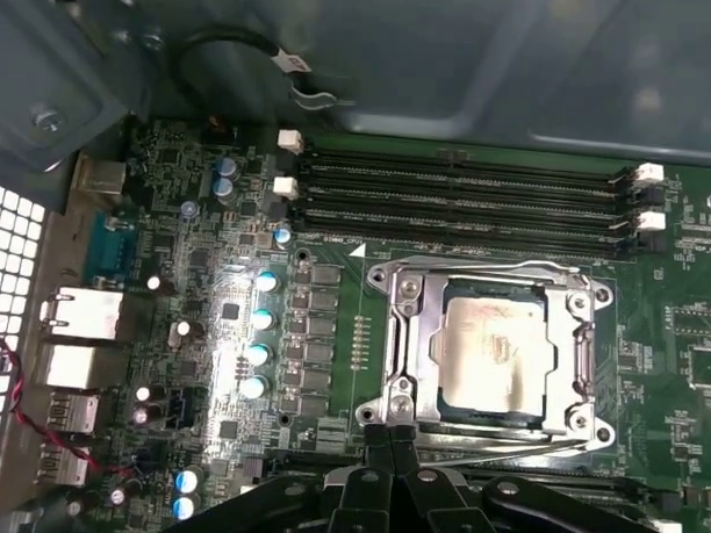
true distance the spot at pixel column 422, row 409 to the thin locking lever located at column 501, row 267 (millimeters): 66
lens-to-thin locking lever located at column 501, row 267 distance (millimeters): 191
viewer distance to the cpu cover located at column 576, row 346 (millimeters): 182
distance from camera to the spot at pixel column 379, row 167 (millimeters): 198
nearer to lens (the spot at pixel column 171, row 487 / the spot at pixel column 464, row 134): spot at pixel column 171, row 487
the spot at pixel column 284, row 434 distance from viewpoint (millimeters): 179
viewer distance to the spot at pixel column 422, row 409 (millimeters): 176
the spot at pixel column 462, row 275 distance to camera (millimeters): 188
